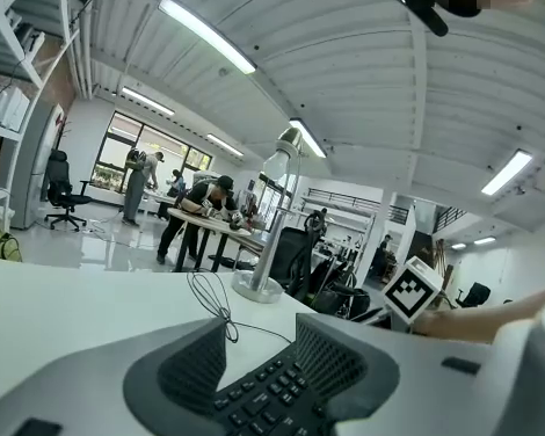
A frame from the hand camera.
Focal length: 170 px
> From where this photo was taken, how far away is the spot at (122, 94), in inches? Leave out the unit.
118.6
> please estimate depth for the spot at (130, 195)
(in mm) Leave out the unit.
2827
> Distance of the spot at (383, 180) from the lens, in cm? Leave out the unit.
387.4
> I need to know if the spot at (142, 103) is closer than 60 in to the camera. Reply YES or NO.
NO
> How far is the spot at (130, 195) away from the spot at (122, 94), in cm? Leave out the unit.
286.7
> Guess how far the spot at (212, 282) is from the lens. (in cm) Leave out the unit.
43.1
